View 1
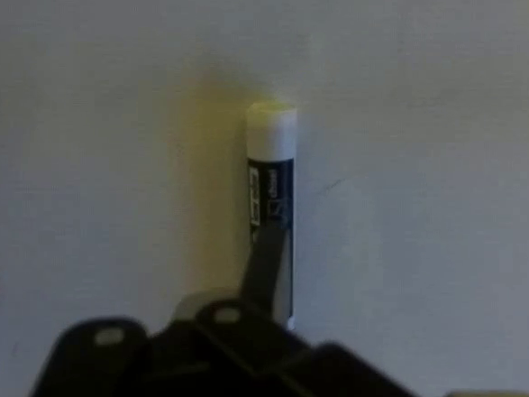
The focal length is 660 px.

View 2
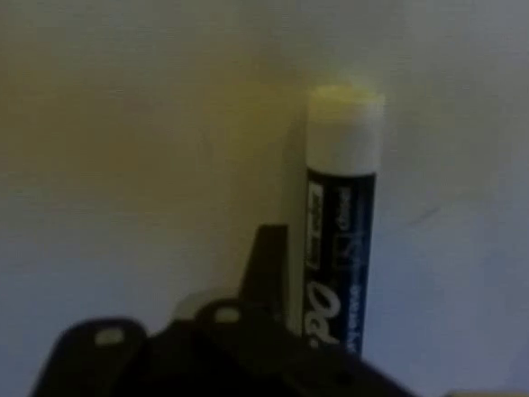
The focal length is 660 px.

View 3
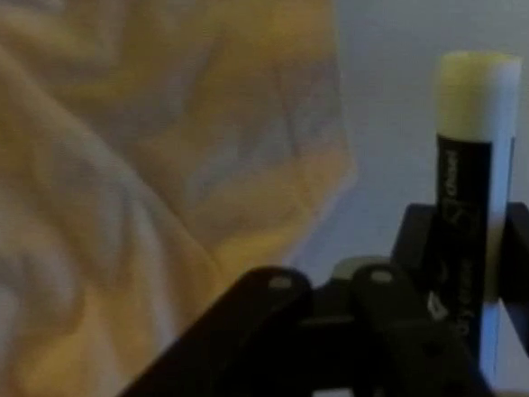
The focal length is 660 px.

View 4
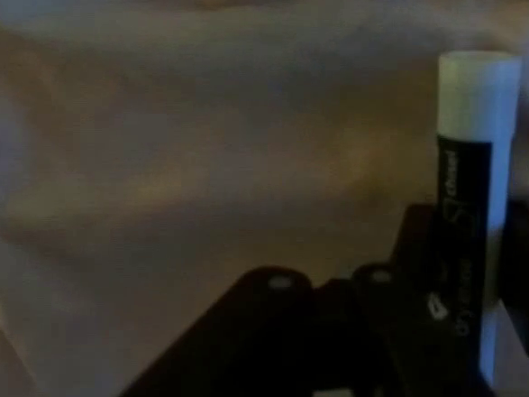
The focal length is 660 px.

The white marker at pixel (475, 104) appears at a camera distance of 14.3 cm.
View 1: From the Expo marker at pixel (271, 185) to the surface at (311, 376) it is 15.7 cm.
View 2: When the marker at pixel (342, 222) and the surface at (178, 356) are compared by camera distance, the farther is the marker at pixel (342, 222).
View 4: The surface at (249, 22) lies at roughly 17.8 cm from the camera.
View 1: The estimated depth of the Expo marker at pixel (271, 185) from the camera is 24.7 cm.
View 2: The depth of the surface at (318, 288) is 17.1 cm.
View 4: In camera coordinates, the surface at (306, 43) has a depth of 17.5 cm.
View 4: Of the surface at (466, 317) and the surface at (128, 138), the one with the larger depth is the surface at (128, 138).
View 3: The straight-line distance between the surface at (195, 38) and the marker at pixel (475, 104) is 11.9 cm.
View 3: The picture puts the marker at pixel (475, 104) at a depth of 14.1 cm.
